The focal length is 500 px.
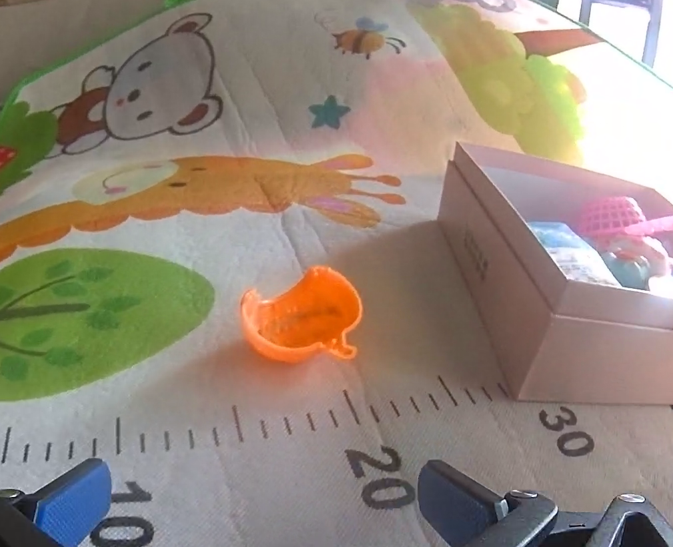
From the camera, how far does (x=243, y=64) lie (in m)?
0.581

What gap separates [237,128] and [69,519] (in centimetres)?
52.4

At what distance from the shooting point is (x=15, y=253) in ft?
0.966

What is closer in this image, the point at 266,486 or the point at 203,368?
the point at 266,486

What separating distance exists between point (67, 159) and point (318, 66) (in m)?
0.333

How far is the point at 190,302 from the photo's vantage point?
0.265 metres

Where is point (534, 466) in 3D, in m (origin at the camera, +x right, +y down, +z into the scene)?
(0.090, 0.080, 0.195)

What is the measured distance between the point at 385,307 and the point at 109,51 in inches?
24.81

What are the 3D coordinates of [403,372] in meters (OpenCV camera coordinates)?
(0.033, 0.047, 0.237)

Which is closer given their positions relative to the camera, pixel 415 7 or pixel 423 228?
pixel 423 228

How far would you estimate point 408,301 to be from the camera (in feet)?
0.950

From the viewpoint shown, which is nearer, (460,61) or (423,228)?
(423,228)

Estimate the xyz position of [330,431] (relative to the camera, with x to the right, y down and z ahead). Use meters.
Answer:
(-0.002, 0.065, 0.200)

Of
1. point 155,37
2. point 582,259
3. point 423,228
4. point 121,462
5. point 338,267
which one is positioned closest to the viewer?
point 121,462

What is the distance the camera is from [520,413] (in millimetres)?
222

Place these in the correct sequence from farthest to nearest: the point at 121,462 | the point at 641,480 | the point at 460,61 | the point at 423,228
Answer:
the point at 460,61 > the point at 423,228 > the point at 641,480 > the point at 121,462

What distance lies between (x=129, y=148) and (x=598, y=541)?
607 millimetres

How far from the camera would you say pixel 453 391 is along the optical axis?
0.230 m

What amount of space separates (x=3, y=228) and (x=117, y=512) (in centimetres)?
28.9

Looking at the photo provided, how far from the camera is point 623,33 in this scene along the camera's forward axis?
2.434 metres

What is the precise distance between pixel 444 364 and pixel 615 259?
0.143 meters

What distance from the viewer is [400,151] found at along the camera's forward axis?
521 mm

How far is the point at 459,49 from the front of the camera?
1.760 feet
